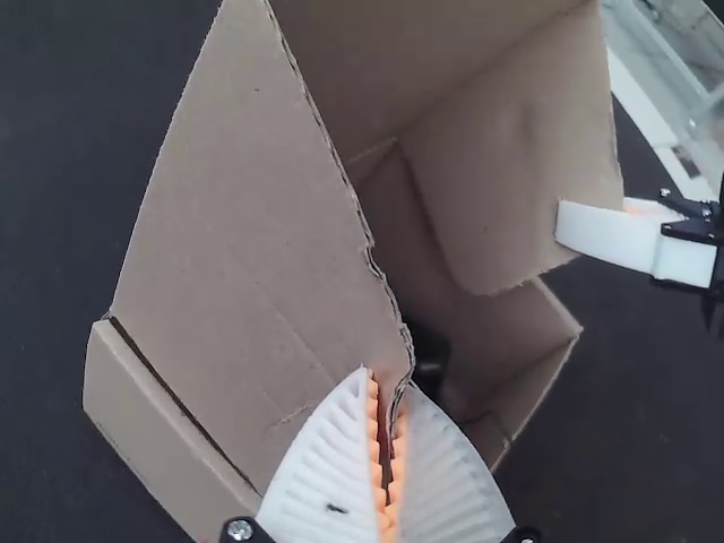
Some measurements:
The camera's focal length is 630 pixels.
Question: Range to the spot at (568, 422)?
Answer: ~37.7 cm

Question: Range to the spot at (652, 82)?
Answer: ~288.7 cm

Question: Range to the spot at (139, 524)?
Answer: ~23.2 cm

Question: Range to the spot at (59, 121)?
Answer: ~30.6 cm

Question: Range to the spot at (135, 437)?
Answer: ~21.8 cm

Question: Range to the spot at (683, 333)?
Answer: ~49.1 cm

